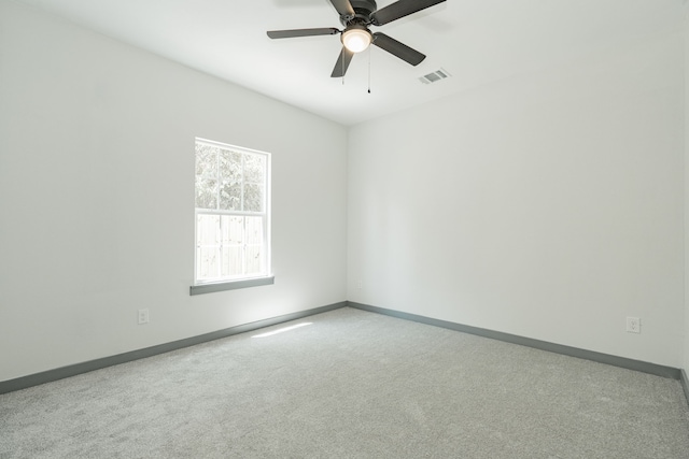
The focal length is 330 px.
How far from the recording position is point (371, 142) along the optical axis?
4.92m

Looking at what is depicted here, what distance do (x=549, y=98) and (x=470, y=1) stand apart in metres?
1.49

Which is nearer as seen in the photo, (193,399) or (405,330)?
(193,399)

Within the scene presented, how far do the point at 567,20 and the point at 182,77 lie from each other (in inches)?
138

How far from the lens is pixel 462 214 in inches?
155

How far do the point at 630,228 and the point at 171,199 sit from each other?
13.9ft

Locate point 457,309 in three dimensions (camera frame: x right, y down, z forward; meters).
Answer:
(1.35, 0.96, 3.98)

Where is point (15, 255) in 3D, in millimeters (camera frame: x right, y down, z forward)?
(-2430, 191, 2447)

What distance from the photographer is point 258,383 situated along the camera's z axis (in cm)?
256

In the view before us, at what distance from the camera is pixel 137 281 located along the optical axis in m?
3.04

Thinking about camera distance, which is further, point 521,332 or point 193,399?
point 521,332

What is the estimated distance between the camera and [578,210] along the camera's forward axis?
3.13 metres

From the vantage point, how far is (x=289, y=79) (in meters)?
3.64

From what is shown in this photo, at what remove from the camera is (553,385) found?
99.7 inches

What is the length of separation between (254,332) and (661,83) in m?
4.55

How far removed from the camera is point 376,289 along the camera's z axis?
15.9 feet

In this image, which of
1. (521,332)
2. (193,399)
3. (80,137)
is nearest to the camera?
(193,399)

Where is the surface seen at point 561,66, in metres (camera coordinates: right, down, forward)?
(2.12, -1.60, 3.24)

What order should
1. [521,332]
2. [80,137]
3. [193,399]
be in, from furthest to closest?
[521,332]
[80,137]
[193,399]

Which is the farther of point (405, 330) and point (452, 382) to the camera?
point (405, 330)

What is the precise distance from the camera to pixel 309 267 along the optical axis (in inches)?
183

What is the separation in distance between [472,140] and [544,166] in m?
0.85

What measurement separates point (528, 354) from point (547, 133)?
2.19 meters
